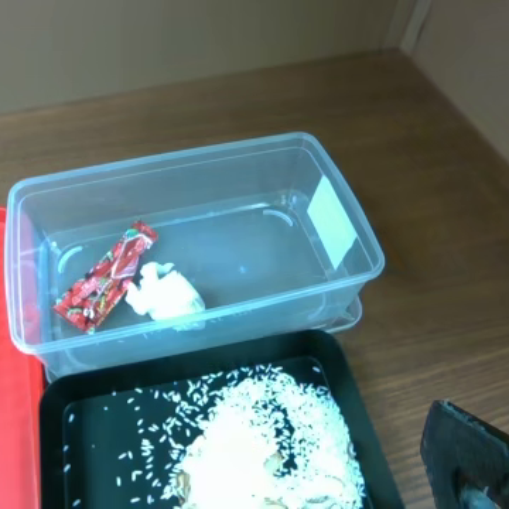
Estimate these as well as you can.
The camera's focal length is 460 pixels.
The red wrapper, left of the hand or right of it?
Left.
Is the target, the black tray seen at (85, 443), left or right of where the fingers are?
Left.
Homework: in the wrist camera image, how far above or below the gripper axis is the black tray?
10 inches down.
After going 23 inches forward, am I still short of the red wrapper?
Nope.
